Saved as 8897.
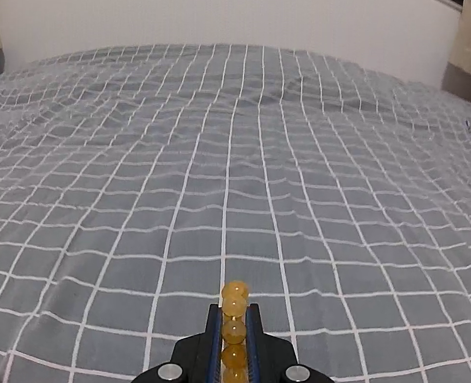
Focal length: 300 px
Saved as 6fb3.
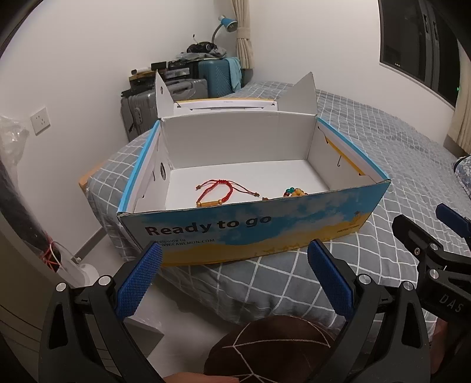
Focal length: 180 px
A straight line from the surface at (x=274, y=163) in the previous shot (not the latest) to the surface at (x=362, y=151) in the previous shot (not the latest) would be 18.4 cm long.
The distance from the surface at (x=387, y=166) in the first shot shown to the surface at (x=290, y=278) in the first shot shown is 32.5 cm.
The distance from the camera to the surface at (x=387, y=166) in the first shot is 45.5 cm.
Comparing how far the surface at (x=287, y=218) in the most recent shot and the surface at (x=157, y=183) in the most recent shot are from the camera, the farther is the surface at (x=157, y=183) in the most recent shot.
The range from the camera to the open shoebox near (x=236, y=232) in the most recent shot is 18.7 cm.
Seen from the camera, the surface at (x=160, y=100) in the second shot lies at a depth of 33.3 cm.
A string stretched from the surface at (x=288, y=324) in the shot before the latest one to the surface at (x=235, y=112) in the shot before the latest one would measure 46.7 cm.
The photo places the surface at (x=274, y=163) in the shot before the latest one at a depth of 41.9 cm.
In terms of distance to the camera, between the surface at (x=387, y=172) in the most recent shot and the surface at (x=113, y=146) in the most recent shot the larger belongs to the surface at (x=113, y=146) in the most recent shot.
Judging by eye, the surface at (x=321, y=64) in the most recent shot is 92.5 cm from the camera.
